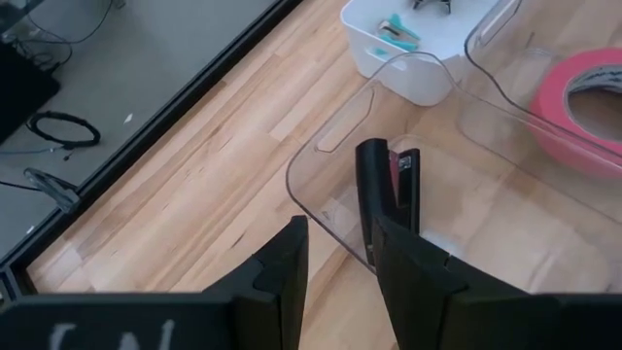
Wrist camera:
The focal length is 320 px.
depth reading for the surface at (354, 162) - 35.9cm.
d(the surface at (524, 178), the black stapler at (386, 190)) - 14.6cm.
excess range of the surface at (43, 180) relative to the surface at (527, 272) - 13.7cm.
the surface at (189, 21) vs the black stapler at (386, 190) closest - The black stapler at (386, 190).
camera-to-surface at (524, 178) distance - 30.9cm.
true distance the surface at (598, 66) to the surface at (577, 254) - 17.0cm.
